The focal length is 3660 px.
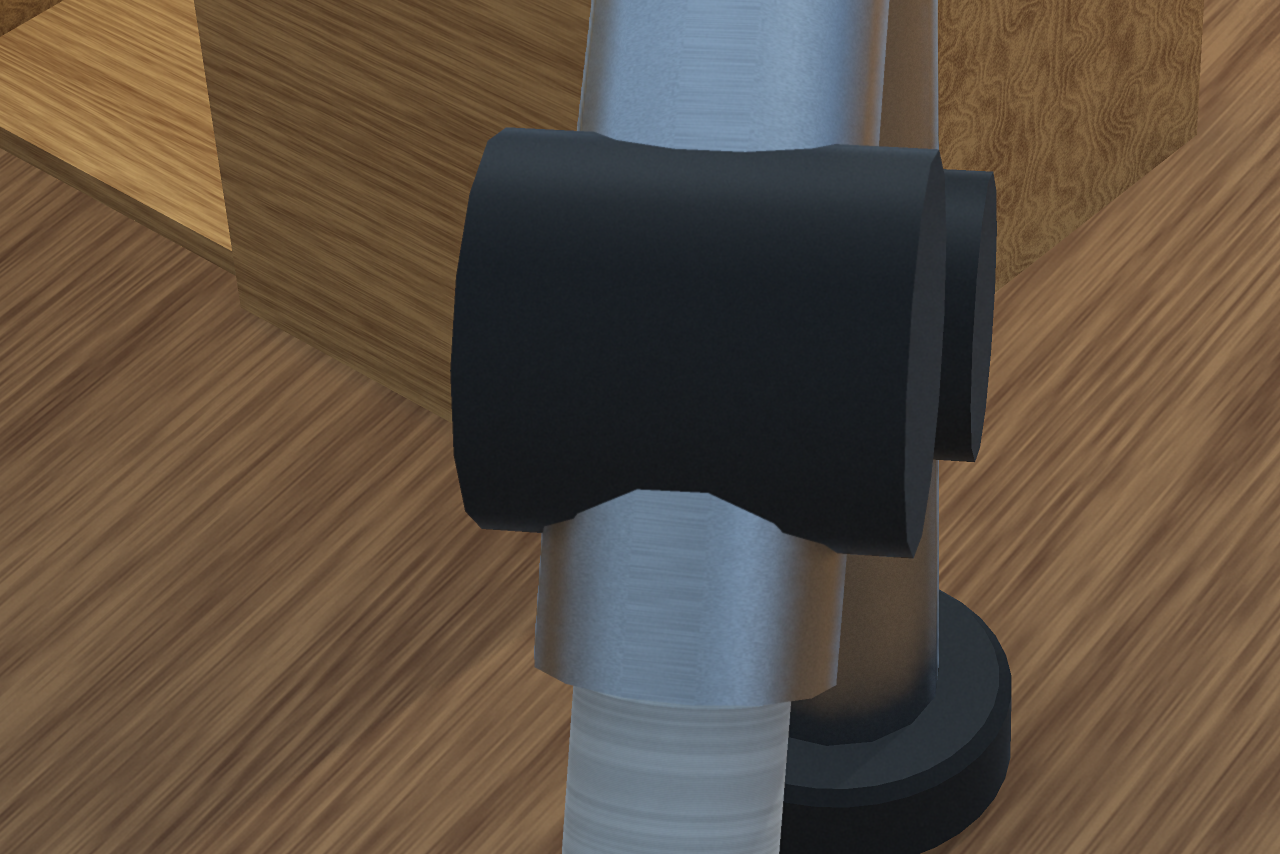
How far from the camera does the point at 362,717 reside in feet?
3.972

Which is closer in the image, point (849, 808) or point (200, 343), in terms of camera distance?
point (849, 808)

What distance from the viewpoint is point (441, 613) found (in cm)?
124.8

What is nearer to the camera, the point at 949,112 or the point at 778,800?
the point at 778,800

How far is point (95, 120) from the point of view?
146.9cm

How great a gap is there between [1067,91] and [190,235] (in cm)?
34.0

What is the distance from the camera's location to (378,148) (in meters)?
1.264

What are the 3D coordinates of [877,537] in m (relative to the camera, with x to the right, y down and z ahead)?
(0.048, 0.022, 0.738)

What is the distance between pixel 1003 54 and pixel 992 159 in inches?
1.69

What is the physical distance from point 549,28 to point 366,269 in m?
0.177

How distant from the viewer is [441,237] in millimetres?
1266

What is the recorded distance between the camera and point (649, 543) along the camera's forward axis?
738mm

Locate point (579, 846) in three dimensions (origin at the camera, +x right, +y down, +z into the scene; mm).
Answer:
(-13, 88, 768)

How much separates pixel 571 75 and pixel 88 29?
1.358 ft

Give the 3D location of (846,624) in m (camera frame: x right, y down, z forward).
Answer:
(0.062, 0.060, 1.108)

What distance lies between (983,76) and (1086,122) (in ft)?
0.275

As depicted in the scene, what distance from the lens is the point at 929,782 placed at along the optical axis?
112.8 centimetres

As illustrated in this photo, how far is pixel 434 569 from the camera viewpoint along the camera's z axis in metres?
1.266

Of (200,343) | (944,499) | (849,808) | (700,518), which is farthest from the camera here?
(200,343)

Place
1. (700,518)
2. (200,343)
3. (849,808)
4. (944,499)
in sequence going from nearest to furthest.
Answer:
(700,518) < (849,808) < (944,499) < (200,343)

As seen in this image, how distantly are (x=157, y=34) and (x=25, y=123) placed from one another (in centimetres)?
7.7

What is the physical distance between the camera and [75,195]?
4.758 ft
